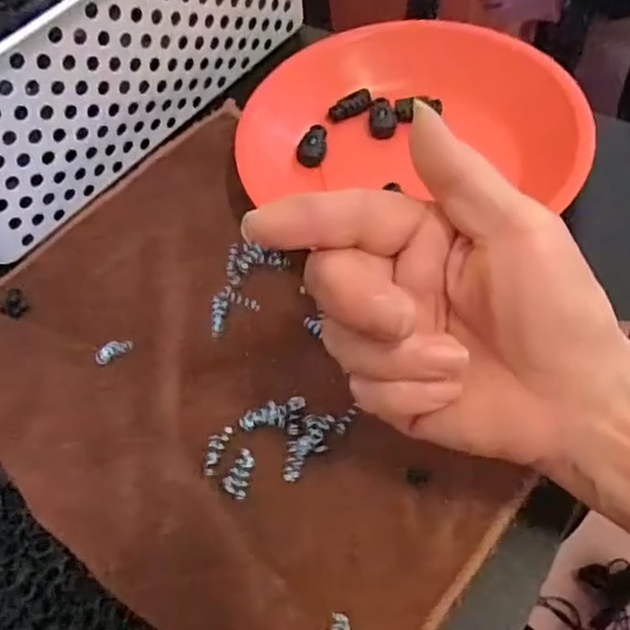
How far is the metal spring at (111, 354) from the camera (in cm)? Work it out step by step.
Opposite edges: (95, 361), (131, 341)
Physical size ≈ 2.0 cm
Apparent size = sqrt((131 - 95)^2 + (361 - 341)^2) = 41 px
Focal length ≈ 660 px
Distance from the camera = focal length * physical size / apparent size = 660 * 2.0 / 41 = 32.2 cm
